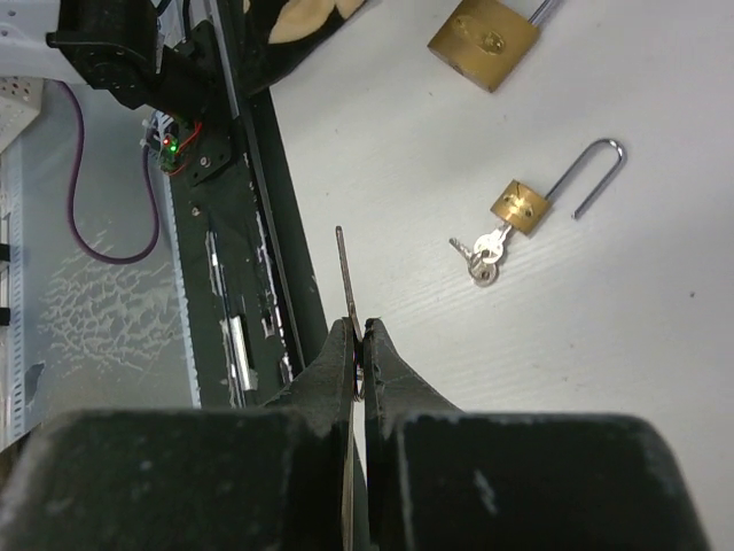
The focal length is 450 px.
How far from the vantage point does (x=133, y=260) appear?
0.523 metres

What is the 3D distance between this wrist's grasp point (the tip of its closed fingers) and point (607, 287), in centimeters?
19.2

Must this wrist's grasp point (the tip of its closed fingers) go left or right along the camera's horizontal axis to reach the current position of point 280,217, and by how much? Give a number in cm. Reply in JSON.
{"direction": "left", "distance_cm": 8.0}

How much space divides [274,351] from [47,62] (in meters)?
0.314

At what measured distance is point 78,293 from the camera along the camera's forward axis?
576 mm

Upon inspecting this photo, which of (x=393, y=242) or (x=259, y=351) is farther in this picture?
(x=259, y=351)

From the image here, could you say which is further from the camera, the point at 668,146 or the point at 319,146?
the point at 319,146

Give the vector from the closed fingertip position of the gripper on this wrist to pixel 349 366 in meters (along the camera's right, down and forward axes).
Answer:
(-0.002, 0.004, -0.048)

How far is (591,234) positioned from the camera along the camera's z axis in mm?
280

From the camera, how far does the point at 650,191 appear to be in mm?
267

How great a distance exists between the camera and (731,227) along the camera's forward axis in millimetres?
244

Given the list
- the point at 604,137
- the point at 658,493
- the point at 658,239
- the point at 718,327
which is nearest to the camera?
the point at 658,493

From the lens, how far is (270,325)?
40.4cm

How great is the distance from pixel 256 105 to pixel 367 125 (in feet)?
0.494

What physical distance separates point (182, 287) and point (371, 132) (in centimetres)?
25.4

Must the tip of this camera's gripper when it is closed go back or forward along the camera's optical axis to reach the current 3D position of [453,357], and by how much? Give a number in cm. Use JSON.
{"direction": "forward", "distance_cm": 16.5}

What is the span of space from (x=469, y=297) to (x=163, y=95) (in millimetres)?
355

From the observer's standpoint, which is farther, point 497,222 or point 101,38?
point 101,38

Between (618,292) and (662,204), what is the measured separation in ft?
0.187

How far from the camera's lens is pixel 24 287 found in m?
0.658

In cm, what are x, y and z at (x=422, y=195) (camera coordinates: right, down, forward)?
(4.3, -6.3, 34.6)

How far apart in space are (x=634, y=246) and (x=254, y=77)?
38.5 cm

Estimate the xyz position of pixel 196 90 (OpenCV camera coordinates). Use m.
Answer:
(-0.175, -0.192, 0.457)

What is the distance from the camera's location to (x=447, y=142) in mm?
342

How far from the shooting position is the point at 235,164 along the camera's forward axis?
17.98 inches

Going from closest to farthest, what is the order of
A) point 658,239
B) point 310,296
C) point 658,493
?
1. point 658,493
2. point 658,239
3. point 310,296

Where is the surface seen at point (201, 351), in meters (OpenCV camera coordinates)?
(-0.163, 0.074, 0.440)
